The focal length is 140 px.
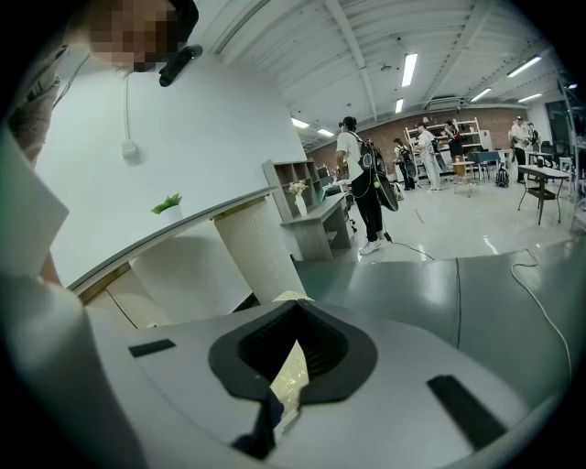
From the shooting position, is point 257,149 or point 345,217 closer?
point 257,149

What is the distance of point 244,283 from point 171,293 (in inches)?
20.43

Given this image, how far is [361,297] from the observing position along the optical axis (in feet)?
2.475

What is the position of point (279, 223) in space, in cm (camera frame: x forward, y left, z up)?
(138.1, 16.3, 8.9)

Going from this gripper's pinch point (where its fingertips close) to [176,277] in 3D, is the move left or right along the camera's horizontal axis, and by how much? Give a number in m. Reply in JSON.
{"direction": "left", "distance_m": 0.688}

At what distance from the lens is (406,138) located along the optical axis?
364.5cm

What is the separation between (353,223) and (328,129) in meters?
3.968

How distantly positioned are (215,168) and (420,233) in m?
2.401

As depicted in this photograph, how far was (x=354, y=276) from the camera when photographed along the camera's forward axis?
3.102 feet

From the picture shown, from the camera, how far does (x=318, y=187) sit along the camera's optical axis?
1.850 meters

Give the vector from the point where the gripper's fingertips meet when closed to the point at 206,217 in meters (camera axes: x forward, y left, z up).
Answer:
(0.286, 0.276, 0.101)

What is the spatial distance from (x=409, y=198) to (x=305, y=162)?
111.33 inches

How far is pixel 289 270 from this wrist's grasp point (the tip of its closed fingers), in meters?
0.642

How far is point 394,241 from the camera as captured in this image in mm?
1591

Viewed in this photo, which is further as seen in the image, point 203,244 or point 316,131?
point 316,131

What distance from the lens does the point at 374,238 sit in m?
1.532

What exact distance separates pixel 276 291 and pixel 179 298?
594 mm

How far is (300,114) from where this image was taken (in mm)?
3022

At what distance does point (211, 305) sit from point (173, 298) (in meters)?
0.250

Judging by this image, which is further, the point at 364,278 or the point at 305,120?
the point at 305,120

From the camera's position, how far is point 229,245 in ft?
1.998

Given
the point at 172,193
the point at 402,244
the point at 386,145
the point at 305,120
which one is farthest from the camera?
the point at 386,145

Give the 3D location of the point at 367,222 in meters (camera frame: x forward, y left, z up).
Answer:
(1.500, -0.831, 0.124)

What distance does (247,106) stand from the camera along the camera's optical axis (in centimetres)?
112.3

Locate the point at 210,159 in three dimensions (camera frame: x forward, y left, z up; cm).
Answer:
(85.6, 63.1, 53.7)

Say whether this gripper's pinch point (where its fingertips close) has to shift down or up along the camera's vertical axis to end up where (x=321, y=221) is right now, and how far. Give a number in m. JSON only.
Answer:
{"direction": "up", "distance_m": 0.155}

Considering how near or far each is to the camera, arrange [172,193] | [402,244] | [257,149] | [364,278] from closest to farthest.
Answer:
[172,193] → [364,278] → [257,149] → [402,244]
